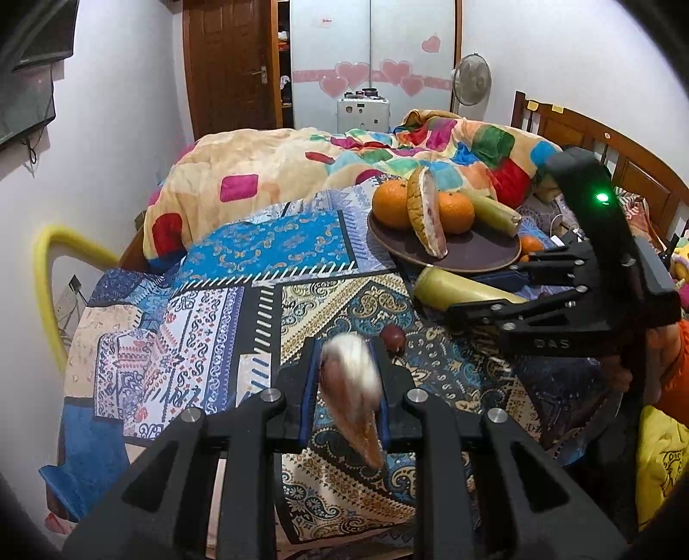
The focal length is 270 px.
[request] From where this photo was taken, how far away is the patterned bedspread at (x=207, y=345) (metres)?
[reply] Close to 0.197 m.
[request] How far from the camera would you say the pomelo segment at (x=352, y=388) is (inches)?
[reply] About 3.8 in from the camera.
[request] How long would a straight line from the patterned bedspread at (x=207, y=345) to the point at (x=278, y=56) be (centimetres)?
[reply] roughly 211.6 cm
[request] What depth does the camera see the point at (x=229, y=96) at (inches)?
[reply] Looks like 75.0 in.
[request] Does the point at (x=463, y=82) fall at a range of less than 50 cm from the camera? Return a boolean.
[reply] False
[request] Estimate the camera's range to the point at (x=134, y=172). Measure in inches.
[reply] About 47.7 in from the camera.
